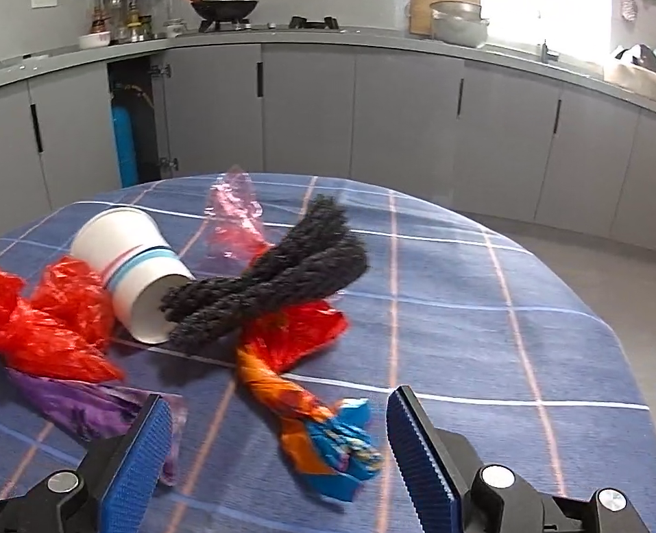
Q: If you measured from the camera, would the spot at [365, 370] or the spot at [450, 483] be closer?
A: The spot at [450, 483]
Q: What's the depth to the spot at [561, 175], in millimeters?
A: 1648 mm
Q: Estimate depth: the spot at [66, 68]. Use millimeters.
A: 1034 mm
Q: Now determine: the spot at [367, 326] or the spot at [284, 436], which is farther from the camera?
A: The spot at [367, 326]
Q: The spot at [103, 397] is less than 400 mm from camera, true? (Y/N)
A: Y
